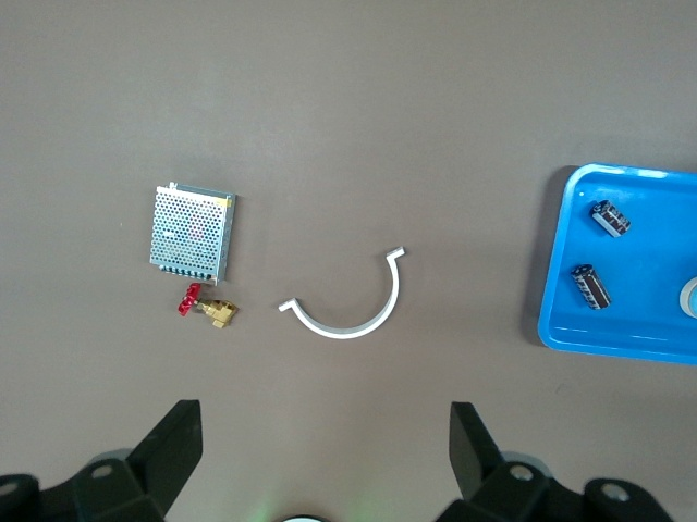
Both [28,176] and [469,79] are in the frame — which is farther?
[28,176]

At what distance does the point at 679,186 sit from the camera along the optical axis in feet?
1.86

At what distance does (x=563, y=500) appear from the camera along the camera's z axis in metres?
0.10

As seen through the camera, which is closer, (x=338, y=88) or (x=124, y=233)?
(x=338, y=88)

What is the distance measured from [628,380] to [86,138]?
878 mm

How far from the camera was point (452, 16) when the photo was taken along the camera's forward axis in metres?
0.55

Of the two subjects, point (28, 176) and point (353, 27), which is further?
point (28, 176)

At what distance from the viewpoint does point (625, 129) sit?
0.57 meters

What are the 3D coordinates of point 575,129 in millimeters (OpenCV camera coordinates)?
(306, -186, 574)

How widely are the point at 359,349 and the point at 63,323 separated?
462mm

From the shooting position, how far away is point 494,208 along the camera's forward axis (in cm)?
59.7

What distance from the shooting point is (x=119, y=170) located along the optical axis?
60.4cm

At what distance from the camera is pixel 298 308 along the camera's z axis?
617 millimetres

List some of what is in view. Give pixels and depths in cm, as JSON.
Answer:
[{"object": "tray", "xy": [643, 331], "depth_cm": 62.0}]

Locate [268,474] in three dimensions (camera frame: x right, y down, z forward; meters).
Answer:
(-0.137, 0.343, 0.688)

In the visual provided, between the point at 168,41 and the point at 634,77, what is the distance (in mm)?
630

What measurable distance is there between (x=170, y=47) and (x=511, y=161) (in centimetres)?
49.4

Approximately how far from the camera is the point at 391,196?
59.9 centimetres
